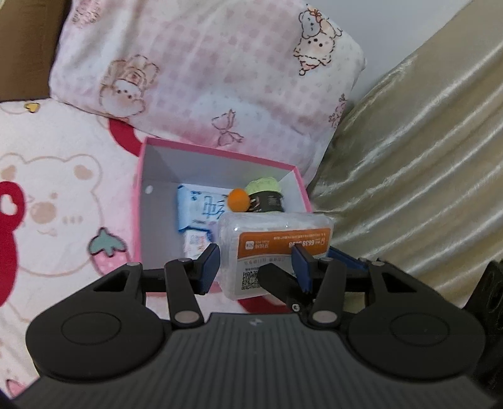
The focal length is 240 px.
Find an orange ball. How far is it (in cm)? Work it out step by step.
Position in the image: (238, 199)
Opposite edges: (227, 200), (249, 200)
Span in the image = 249 - 227 = 22 px
Physical span ≈ 3.9 cm
Distance from the camera = focal length · physical span / span in the image = 240 · 3.9 / 22 = 42.5 cm
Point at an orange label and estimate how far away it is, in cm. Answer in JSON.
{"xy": [254, 243], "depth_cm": 14.7}
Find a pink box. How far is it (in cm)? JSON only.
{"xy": [166, 164], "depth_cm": 36.0}
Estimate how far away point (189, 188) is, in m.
0.422
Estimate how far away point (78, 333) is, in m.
0.043
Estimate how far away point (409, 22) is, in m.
0.459
